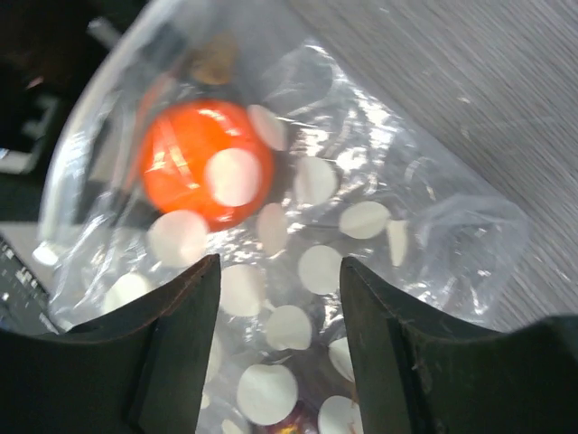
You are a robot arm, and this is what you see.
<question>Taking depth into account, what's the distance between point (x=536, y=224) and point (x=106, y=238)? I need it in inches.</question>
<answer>9.1</answer>
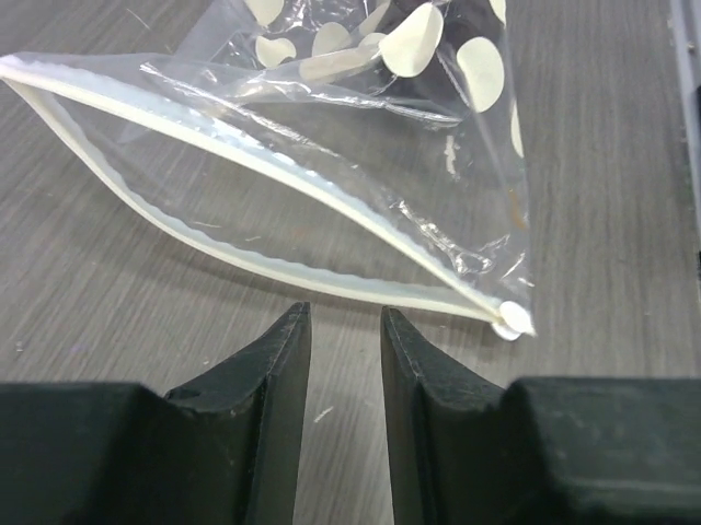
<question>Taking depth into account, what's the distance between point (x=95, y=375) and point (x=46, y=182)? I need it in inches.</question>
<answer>4.6</answer>
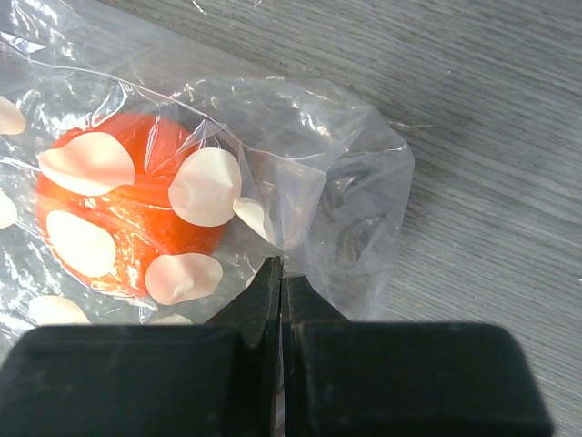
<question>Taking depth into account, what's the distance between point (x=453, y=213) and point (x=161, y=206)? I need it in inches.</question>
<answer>4.8</answer>
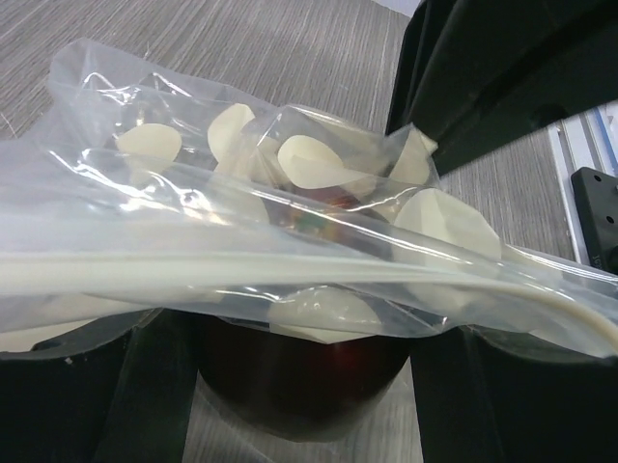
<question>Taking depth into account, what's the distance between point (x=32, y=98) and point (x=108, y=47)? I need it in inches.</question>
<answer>2.3</answer>
